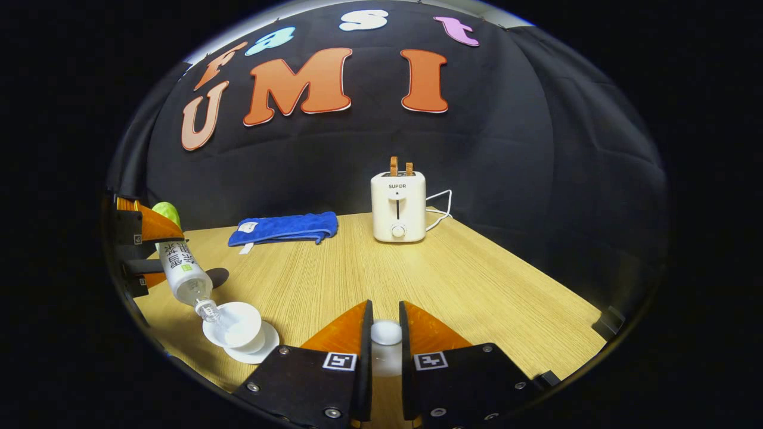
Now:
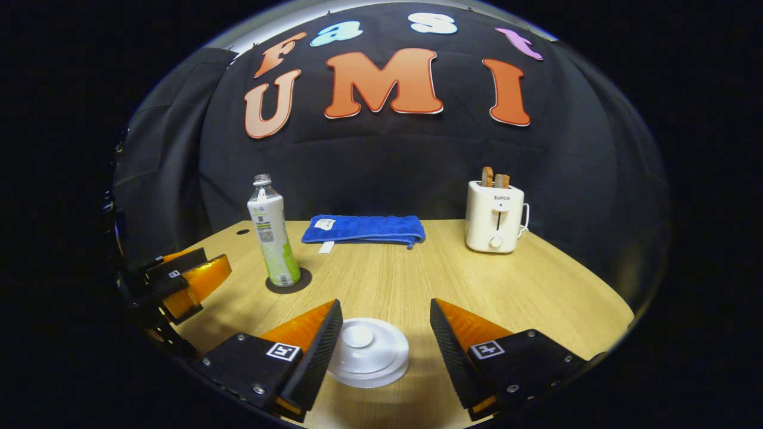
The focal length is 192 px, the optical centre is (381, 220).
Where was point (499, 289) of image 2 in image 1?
[394, 279]
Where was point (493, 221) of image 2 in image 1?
[392, 210]
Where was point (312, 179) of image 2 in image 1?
[236, 185]
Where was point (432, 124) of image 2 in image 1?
[342, 121]
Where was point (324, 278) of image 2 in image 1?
[237, 276]
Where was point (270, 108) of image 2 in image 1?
[201, 120]
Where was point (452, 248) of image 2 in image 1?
[360, 240]
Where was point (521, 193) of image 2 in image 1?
[422, 179]
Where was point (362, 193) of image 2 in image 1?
[279, 194]
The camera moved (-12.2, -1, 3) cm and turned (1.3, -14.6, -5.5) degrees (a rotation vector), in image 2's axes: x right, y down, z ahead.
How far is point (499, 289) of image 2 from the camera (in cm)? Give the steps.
Match in image 1: (394, 279)
Lens distortion: too large to triangulate
Depth ≈ 27.8 cm
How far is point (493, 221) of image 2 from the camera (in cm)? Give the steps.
Match in image 1: (392, 210)
Lens distortion: too large to triangulate
Depth ≈ 40.1 cm
